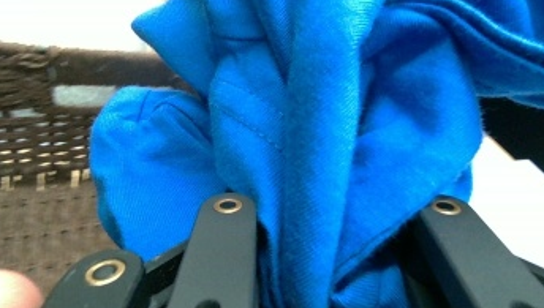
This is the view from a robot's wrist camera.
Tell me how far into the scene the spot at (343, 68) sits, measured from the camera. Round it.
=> 7 centimeters
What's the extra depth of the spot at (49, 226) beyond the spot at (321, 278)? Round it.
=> 21 centimeters
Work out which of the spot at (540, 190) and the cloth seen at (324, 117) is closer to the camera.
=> The cloth seen at (324, 117)
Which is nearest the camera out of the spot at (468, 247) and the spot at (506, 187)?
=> The spot at (468, 247)
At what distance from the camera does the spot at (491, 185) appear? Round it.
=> 47 centimeters
